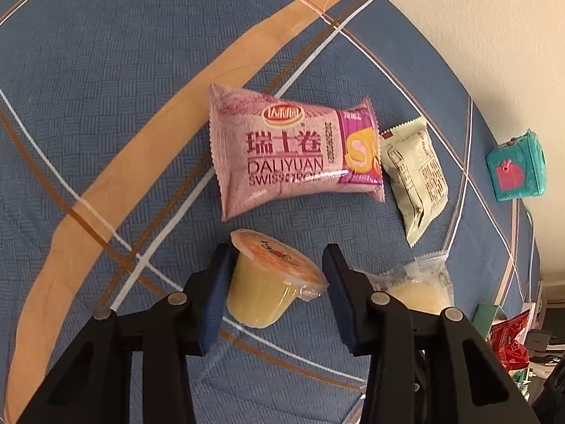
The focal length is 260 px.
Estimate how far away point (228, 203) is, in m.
0.11
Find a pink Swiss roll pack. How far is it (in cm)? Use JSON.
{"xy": [293, 155], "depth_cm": 11.4}
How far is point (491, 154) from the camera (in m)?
0.26
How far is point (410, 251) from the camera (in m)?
0.18
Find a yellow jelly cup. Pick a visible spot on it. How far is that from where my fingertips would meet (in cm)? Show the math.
Where the fingertips would meet: at (274, 251), depth: about 13.1 cm
Yellow jelly cup: at (266, 289), depth: about 10.0 cm
Forward = object depth - fingertip depth = 10.0 - 13.1 = -3.1 cm
Right of the fingertips: about -0.3 cm
Down from the fingertips: about 0.9 cm
Total distance = sqrt(forward^2 + right^2 + down^2) = sqrt((-3.1)^2 + (-0.3)^2 + 0.9^2) = 3.2 cm
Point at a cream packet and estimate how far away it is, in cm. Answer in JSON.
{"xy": [416, 176], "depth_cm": 16.7}
